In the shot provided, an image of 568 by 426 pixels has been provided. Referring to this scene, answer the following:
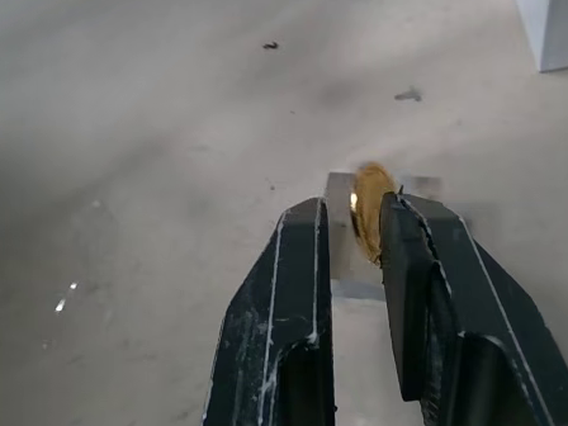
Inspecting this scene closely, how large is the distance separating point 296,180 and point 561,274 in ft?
0.258

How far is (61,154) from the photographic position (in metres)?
0.195

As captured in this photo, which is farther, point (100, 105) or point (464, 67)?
point (100, 105)

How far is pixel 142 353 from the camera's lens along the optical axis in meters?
0.146

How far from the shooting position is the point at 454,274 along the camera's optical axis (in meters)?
0.069

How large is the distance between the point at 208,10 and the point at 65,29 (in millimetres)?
76

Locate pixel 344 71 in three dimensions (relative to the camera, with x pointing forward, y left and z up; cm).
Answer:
(17.3, -2.1, 5.0)

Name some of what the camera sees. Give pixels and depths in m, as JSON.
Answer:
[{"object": "coin", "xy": [370, 209], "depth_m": 0.103}]

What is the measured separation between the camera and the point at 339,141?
16.1 centimetres

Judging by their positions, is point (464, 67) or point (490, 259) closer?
point (490, 259)

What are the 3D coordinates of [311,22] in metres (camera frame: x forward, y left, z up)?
(0.189, -0.011, 0.074)

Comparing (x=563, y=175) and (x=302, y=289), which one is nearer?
(x=302, y=289)

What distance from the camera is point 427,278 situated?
7.2 cm

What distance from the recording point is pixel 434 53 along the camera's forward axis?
16.7 centimetres

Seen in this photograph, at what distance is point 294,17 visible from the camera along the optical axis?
19.3 centimetres

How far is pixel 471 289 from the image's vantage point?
67 mm

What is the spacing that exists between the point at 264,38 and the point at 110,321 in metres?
0.116

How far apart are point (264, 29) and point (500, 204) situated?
0.114 metres
